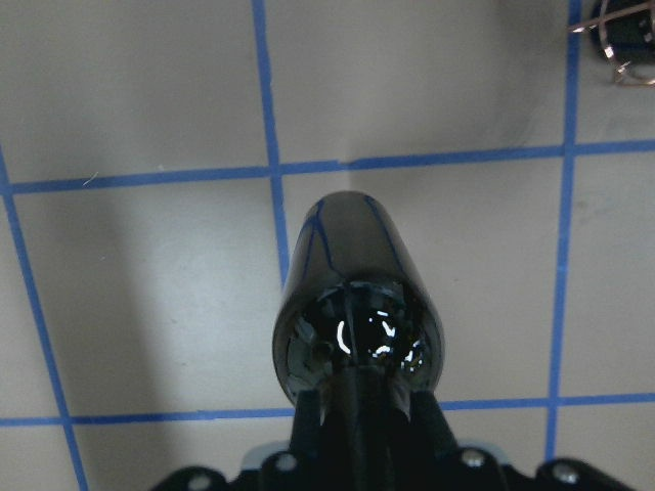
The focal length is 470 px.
Quick one: the surface at 280,276 nearer the lens than the surface at 263,24?
No
Now find how far the surface at 156,147 is from the surface at 263,24. [centimetres] Just the number.
13.6
distance camera the surface at 423,140
[centimetres] Just the number.
39.1
distance the surface at 520,92 and the surface at 423,140
[centimetres] Just the number.
8.5
Could you estimate how far the surface at 299,163 is from the camera in centimetres? Just the number.
40.0
What is the depth value of the surface at 75,177 in centimetres? Just the number.
41.1
